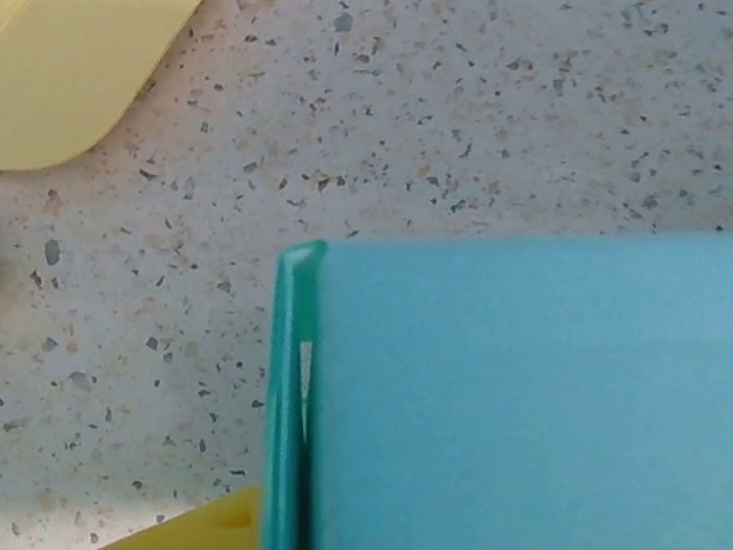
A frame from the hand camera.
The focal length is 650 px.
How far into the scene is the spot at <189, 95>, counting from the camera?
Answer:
14.5 centimetres.
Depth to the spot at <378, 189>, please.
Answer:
15.1 centimetres.
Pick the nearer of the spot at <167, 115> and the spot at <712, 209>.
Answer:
The spot at <167, 115>.
